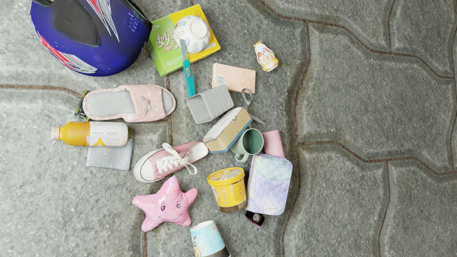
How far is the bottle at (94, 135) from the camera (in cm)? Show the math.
Edge pixels: (51, 133), (128, 133)
True size ≈ 20.8 cm
Apparent size = 128 - 51 = 77 px
Focal length ≈ 330 px
Distance = focal length × true size / apparent size = 330 × 20.8 / 77 = 89.1 cm
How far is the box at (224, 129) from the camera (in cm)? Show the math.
Edge pixels: (247, 111), (209, 150)
True size ≈ 17.6 cm
Apparent size = √((247 - 209)² + (150 - 111)²) = 54 px
Distance = focal length × true size / apparent size = 330 × 17.6 / 54 = 107.6 cm
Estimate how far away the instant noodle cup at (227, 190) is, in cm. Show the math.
Edge pixels: (227, 168), (227, 213)
True size ≈ 14.3 cm
Apparent size = 213 - 168 = 45 px
Distance = focal length × true size / apparent size = 330 × 14.3 / 45 = 104.9 cm
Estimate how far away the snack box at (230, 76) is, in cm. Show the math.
Edge pixels: (212, 74), (255, 82)
True size ≈ 15.1 cm
Apparent size = √((255 - 212)² + (82 - 74)²) = 44 px
Distance = focal length × true size / apparent size = 330 × 15.1 / 44 = 113.2 cm
